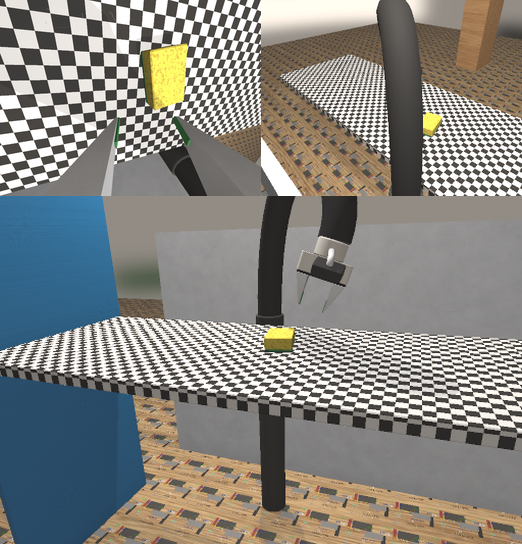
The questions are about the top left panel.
**Do you think the surface at column 252, row 8 or the sponge seen at column 164, row 75 is closer to the camera?**
sponge seen at column 164, row 75

**Compute the norm of the vector from the surface at column 193, row 118 to the sponge seen at column 164, row 75. Give it in cm. Round it. Just the number.**
19

**Is the surface at column 193, row 118 further back in the scene than the surface at column 107, row 14? (yes/no)**
Yes.

**Figure out the depth difference between the surface at column 141, row 182 and the closer surface at column 253, row 101
Give it in cm. Round it. Just the number.**
13

**Along the viewing direction, how far away is the surface at column 171, row 54? Give it in cm. Round it. Just the number.**
15

**How far away from the viewer does the surface at column 252, row 26 sit? Give it in cm. Round it. Just the number.**
23

